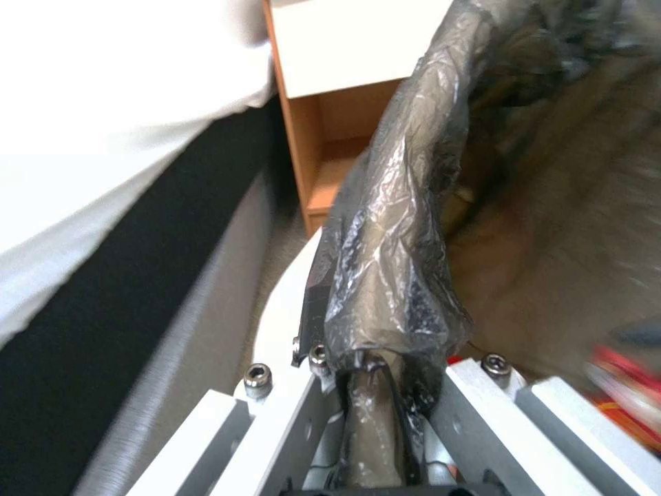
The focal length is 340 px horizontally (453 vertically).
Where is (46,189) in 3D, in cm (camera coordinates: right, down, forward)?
(-21.6, -3.5, 25.1)

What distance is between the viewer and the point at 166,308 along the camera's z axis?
38.4 cm

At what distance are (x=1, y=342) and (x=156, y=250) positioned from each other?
16.2 cm

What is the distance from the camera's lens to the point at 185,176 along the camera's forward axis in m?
0.428

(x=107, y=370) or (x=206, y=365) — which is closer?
(x=107, y=370)

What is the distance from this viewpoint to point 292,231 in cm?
83.2

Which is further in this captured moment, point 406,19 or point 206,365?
point 406,19

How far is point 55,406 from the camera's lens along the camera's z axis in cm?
26.2

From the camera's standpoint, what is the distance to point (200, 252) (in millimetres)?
452

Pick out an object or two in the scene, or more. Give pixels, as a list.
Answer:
- white wall [103,89]
- black bag [393,261]

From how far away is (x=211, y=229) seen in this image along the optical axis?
18.99 inches

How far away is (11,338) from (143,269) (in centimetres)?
13.0

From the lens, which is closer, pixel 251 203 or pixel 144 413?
pixel 144 413

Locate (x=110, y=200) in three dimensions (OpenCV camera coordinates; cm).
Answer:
(-20.0, -3.5, 30.2)

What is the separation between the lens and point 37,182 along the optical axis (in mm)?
245

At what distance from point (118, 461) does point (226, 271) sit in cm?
23.6

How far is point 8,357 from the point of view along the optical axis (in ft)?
0.756

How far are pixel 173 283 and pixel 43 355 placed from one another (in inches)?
5.97
